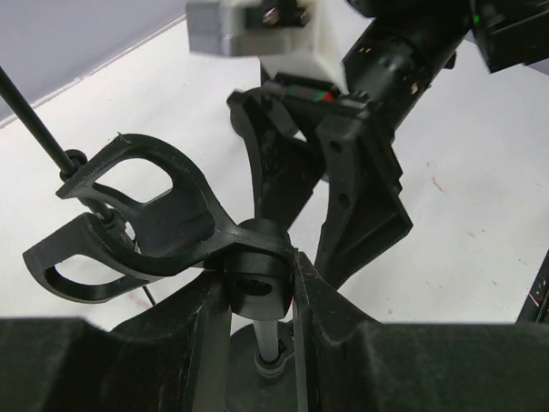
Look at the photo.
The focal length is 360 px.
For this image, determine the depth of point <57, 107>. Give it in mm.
555 mm
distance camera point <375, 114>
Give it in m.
0.179 m
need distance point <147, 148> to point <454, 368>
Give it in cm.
8.8 cm
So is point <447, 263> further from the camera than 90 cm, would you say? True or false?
False
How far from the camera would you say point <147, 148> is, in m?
0.096 m
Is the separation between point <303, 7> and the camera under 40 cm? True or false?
True
